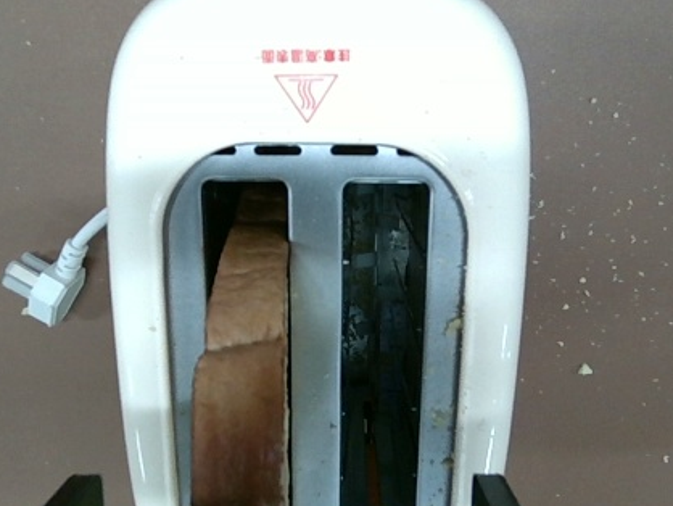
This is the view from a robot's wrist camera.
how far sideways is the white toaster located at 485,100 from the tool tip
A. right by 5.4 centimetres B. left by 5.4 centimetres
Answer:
A
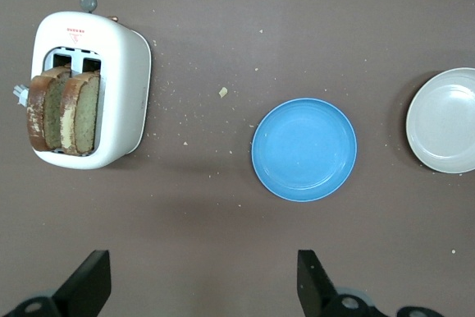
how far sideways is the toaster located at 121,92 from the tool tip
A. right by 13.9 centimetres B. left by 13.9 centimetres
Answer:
B
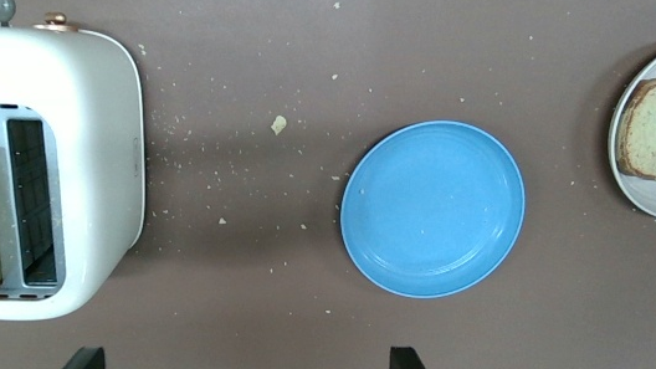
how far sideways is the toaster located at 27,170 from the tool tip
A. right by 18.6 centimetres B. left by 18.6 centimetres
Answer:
B
